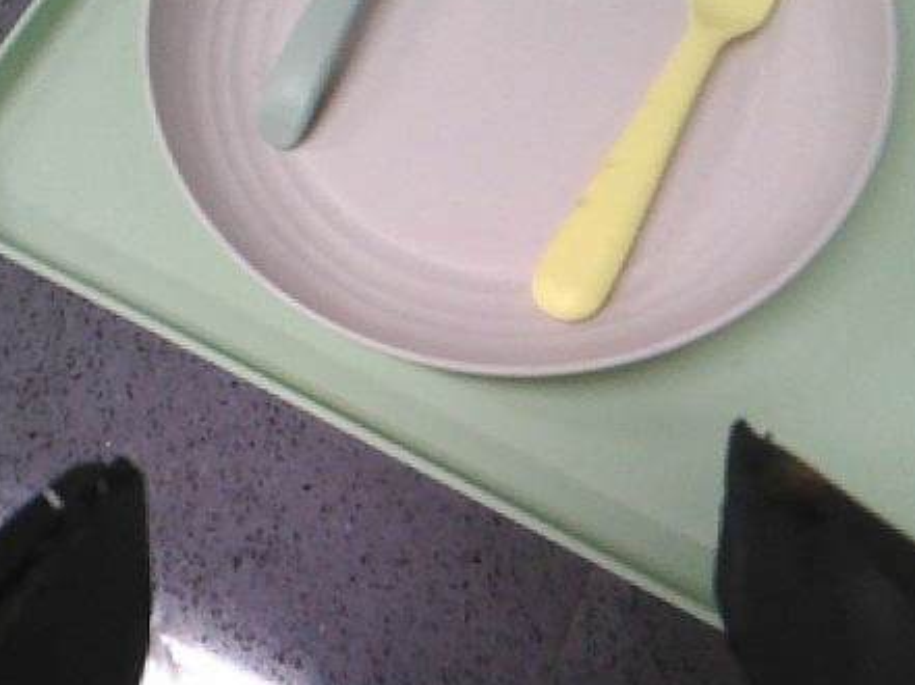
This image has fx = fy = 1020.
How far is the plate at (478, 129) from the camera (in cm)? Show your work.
Real span ≈ 22.1 cm
Opposite edges: (152, 75), (891, 75)
Span in the image = 891 − 152 = 739 px
Distance = focal length × real span / span in the image = 1020 × 22.1 / 739 = 30.5 cm
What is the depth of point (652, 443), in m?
0.29
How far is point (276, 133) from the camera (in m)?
0.33
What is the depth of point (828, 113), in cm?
32.1
